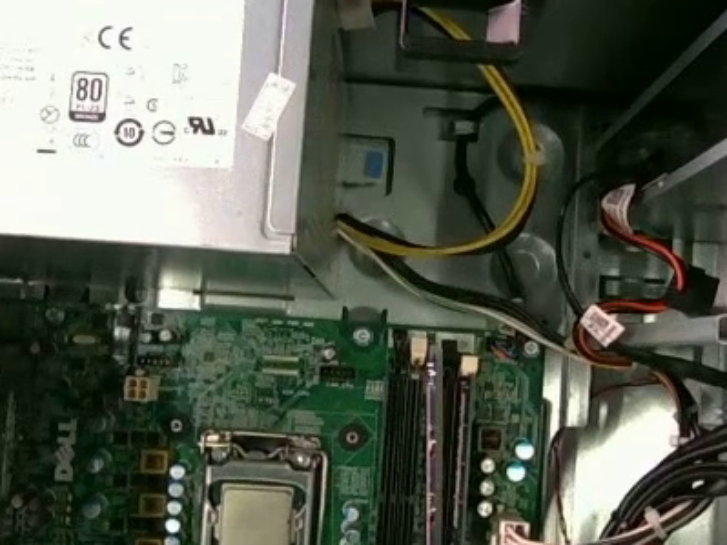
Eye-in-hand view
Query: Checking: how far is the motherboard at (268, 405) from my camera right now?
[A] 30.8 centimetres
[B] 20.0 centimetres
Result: [A]
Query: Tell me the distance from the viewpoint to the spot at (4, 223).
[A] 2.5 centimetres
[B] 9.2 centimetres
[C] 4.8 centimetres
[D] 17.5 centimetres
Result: [D]
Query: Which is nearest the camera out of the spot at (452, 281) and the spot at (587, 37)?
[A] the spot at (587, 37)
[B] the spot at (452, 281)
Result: [A]
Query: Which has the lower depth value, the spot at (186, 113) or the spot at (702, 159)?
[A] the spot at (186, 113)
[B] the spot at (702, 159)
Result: [A]
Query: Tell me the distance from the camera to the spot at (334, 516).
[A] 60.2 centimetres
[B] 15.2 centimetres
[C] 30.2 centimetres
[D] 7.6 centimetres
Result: [C]
